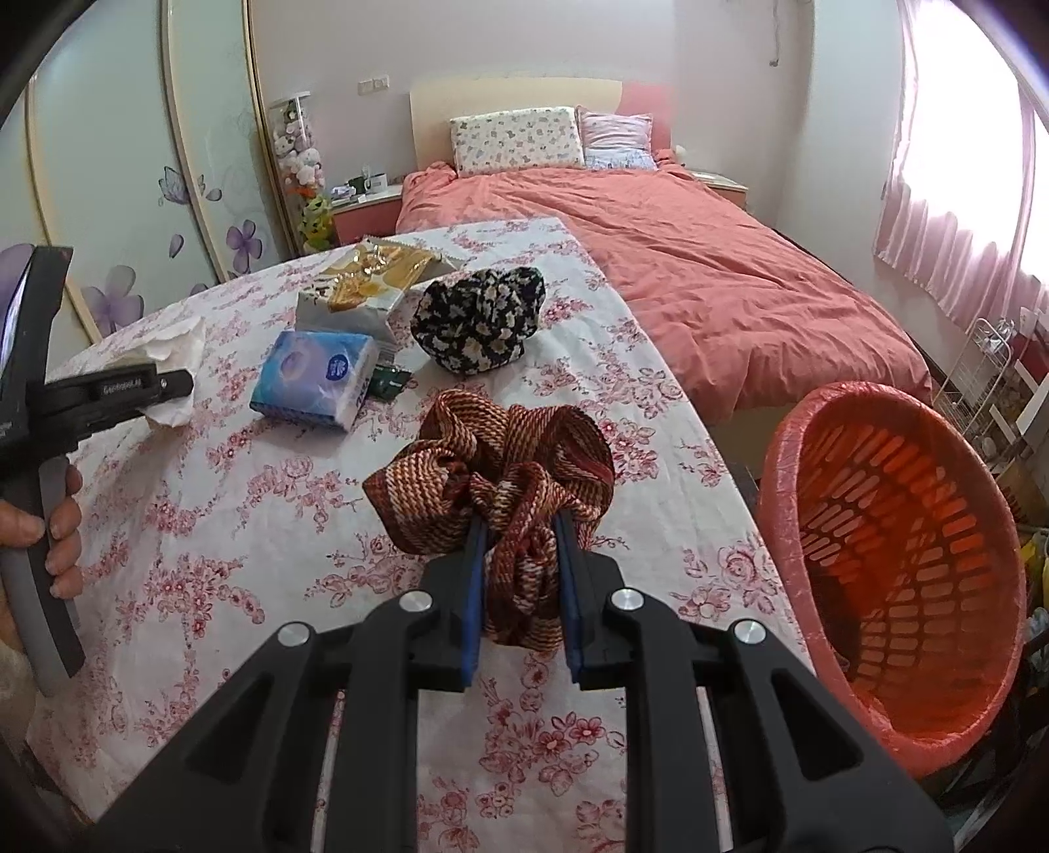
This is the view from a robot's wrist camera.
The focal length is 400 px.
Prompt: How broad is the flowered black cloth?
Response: My estimate is 0.075 m.

